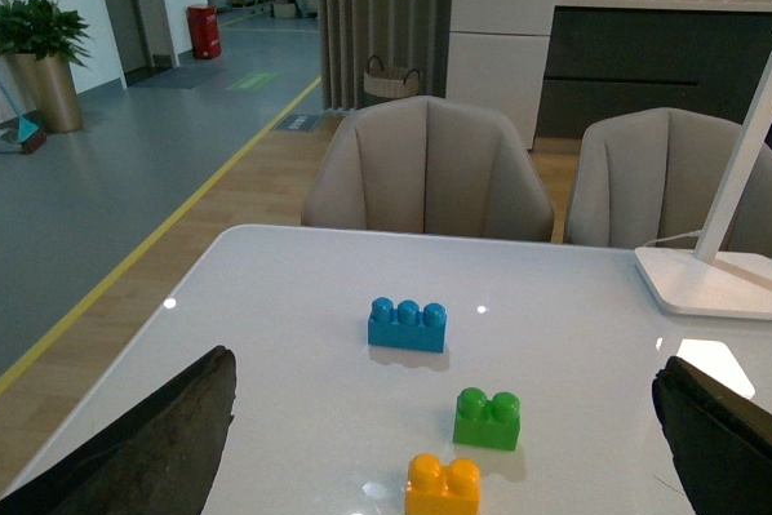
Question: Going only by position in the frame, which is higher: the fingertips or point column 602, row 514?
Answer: the fingertips

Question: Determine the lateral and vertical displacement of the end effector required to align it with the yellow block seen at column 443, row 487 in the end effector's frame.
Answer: 3.1 cm right and 31.0 cm down

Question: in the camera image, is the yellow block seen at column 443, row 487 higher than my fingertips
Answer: no

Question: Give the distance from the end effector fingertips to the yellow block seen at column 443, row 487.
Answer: 37.0 cm

